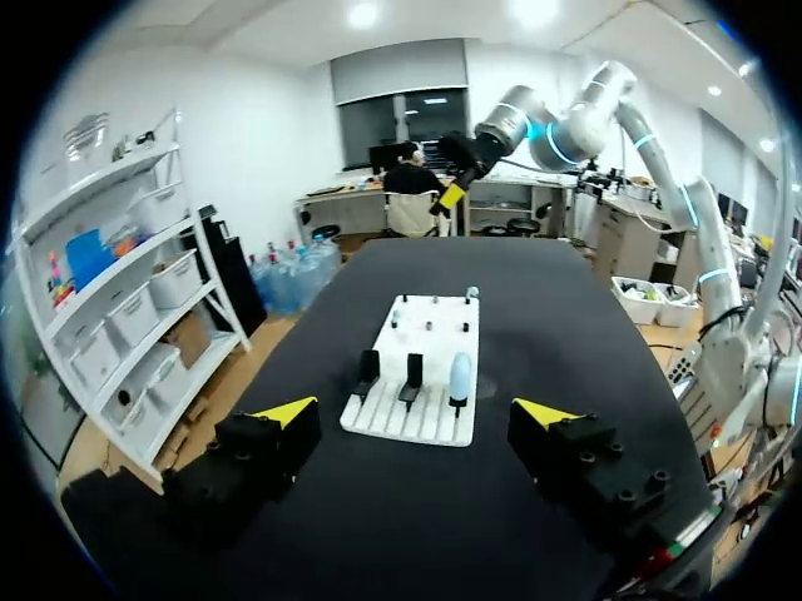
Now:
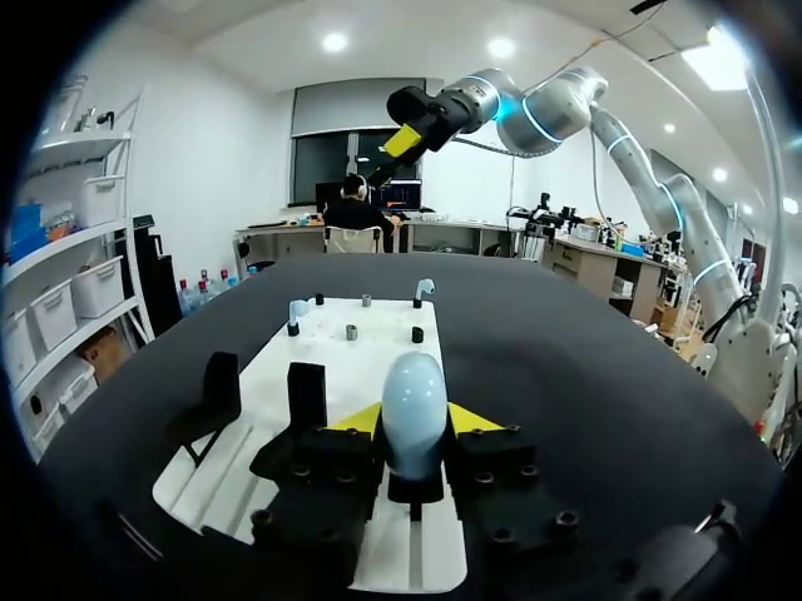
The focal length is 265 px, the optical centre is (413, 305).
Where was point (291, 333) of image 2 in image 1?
[393, 326]
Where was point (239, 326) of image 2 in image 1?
[354, 320]
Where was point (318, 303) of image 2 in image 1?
[404, 301]
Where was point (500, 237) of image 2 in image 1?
[552, 193]
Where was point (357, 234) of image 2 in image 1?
[416, 198]
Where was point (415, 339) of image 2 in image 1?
[465, 330]
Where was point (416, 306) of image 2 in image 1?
[467, 302]
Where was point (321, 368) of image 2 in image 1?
[421, 356]
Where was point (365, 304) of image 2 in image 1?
[435, 301]
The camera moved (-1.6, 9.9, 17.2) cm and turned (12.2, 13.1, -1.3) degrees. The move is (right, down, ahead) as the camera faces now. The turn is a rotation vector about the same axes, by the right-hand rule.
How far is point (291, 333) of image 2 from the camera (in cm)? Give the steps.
Match in image 1: (393, 326)
Lens distortion: too large to triangulate
Depth ≈ 23.5 cm
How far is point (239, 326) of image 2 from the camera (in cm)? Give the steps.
Match in image 1: (354, 320)
Lens distortion: too large to triangulate
Depth ≈ 26.1 cm
